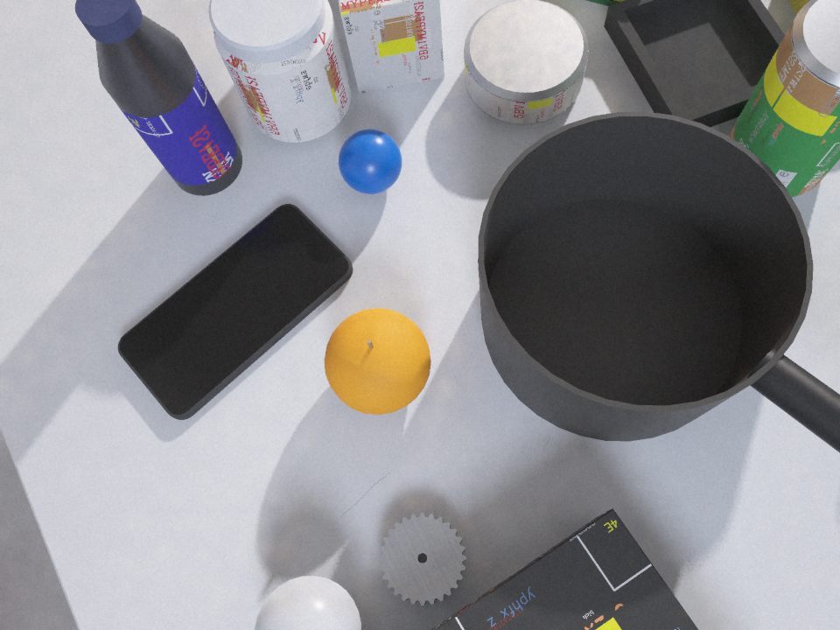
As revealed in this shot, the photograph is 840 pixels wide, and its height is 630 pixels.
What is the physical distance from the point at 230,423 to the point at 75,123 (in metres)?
0.266

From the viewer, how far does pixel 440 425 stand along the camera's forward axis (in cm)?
45.9

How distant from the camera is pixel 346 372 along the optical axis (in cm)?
41.9

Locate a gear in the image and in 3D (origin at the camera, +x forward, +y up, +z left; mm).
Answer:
[409, 563], at (419, -140, 6)

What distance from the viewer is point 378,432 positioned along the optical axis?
0.460 metres

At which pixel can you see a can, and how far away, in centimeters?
(525,61), 50.3 centimeters

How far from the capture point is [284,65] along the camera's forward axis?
456mm

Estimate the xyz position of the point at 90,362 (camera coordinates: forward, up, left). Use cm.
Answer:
(48.9, -3.1, 21.6)

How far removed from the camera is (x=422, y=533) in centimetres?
42.4

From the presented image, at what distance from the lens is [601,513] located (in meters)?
0.435

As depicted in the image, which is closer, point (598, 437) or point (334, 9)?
point (598, 437)

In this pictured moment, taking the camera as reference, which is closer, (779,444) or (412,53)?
(779,444)

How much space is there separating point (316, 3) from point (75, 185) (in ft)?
0.741

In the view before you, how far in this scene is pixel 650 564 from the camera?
0.377 meters

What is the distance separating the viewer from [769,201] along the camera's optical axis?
0.405 meters

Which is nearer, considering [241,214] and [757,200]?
[757,200]

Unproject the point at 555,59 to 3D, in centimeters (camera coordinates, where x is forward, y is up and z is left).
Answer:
(50.2, 17.2, -9.1)

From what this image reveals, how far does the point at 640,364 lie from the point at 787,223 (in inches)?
4.63

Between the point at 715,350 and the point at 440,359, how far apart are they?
16.9 cm
